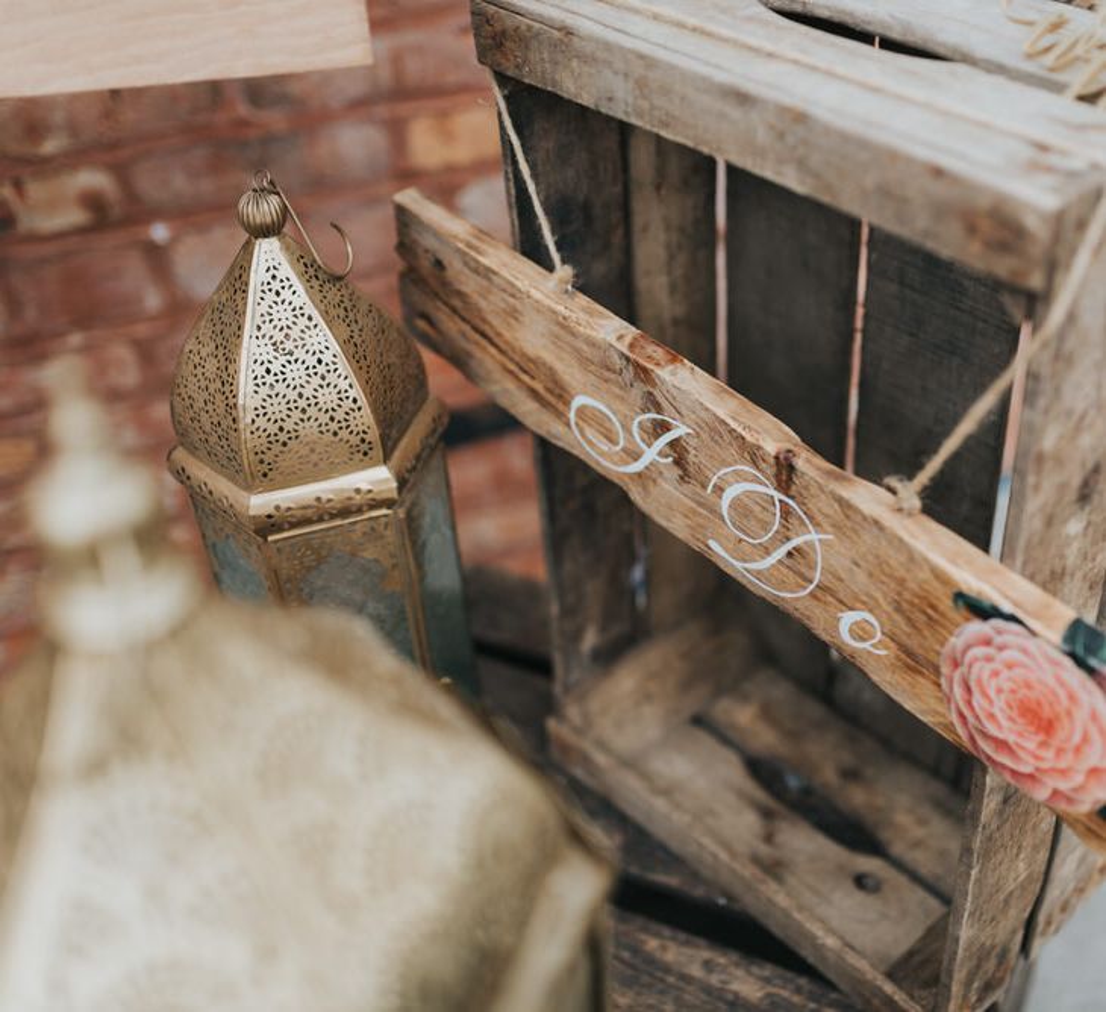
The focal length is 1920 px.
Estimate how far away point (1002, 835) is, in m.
1.149
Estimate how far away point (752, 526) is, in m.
1.135
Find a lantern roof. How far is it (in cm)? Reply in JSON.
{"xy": [291, 374], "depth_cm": 118.5}
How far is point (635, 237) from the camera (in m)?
1.378
